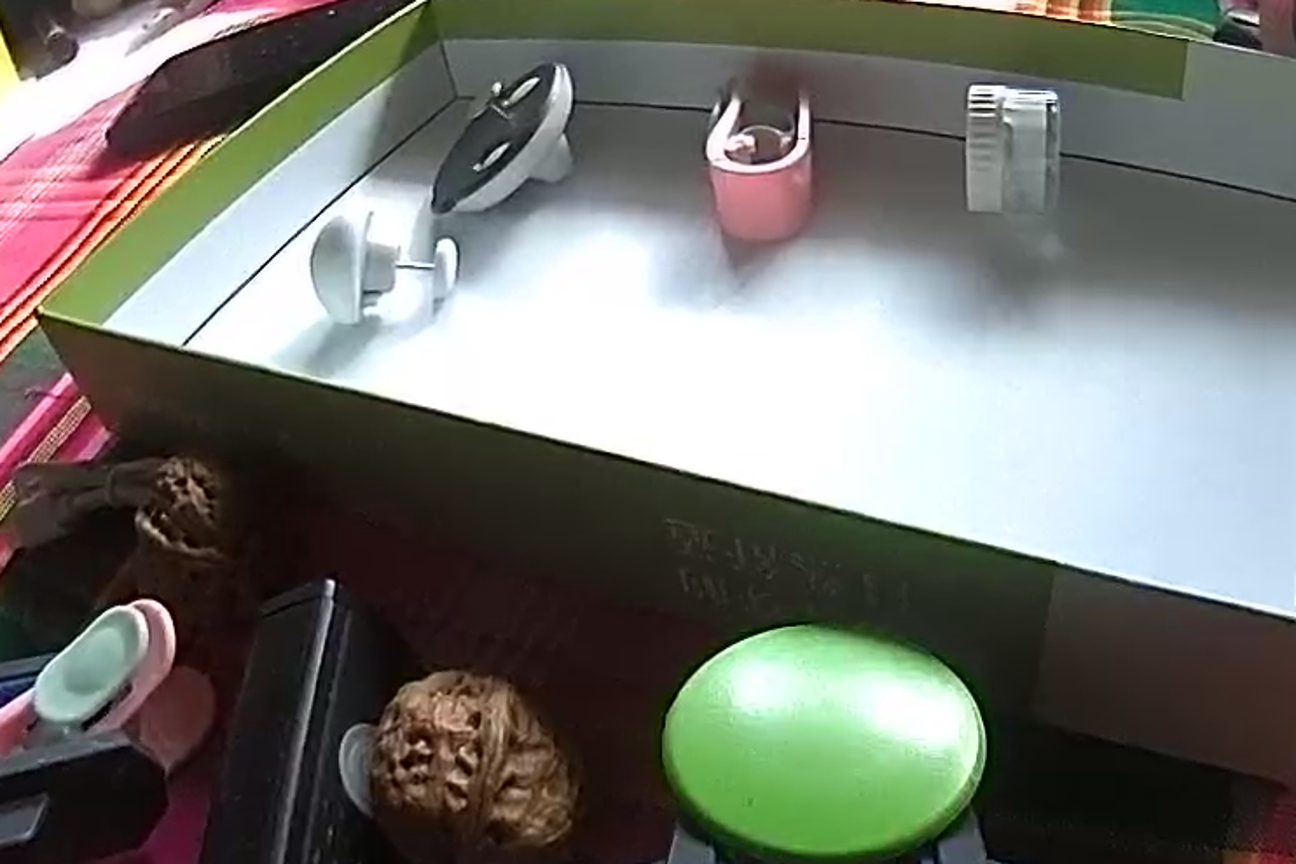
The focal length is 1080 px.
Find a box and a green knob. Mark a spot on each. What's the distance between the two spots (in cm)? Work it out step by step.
Box: pixel (1076, 452), depth: about 17.5 cm
Green knob: pixel (804, 744), depth: about 10.7 cm
Offset in the image plane: about 5.6 cm
Depth offset = 17.5 - 10.7 = 6.8 cm
Distance = sqrt(offset in the image plane^2 + depth offset^2) = sqrt(5.6^2 + 6.8^2) = 8.8 cm
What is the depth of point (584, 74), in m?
0.26
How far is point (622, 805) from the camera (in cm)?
14.0
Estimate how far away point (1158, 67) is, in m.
0.21
